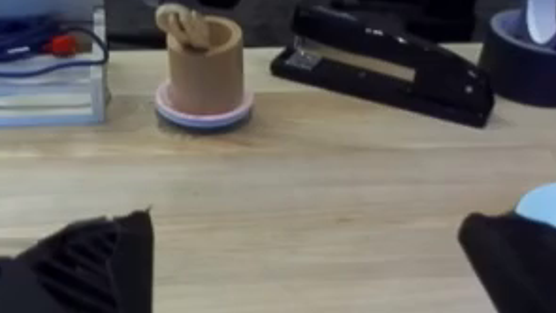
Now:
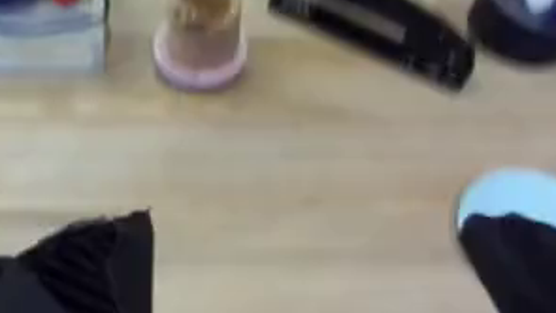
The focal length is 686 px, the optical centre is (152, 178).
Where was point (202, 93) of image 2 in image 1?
[209, 134]
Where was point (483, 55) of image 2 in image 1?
[503, 98]
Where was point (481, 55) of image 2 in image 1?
[501, 97]
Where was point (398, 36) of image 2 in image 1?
[408, 77]
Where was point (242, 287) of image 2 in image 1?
[272, 303]
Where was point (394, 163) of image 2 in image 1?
[428, 185]
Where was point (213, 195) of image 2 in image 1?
[229, 219]
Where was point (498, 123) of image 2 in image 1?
[533, 149]
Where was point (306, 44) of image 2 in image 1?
[314, 96]
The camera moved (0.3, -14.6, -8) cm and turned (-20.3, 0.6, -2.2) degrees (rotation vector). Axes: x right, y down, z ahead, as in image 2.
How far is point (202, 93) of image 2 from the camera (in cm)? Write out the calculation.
In image 1: (209, 134)
Lens distortion: small
With the camera's turn undone = (209, 134) rotated by (20.3, -0.6, 2.2) degrees = (213, -124)
Disparity in y = -124 − 93 = -217 px
Pixels from centre = -124 − 178 = -302 px
Depth = (focal length × move down − pixels from centre × move ahead) ÷ disparity = (686 × (-14.6) − (-302) × (-8)) ÷ (-217) = (-10015.6 − 2416) ÷ (-217) = -12431.6 ÷ (-217) = 57.3 cm
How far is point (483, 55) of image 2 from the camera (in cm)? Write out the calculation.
In image 1: (503, 98)
Lens distortion: small
With the camera's turn undone = (503, 98) rotated by (20.3, -0.6, 2.2) degrees = (540, -154)
Disparity in y = -154 − 55 = -209 px
Pixels from centre = -154 − 178 = -332 px
Depth = (focal length × move down − pixels from centre × move ahead) ÷ disparity = (686 × (-14.6) − (-332) × (-8)) ÷ (-209) = (-10015.6 − 2656) ÷ (-209) = -12671.6 ÷ (-209) = 60.6 cm
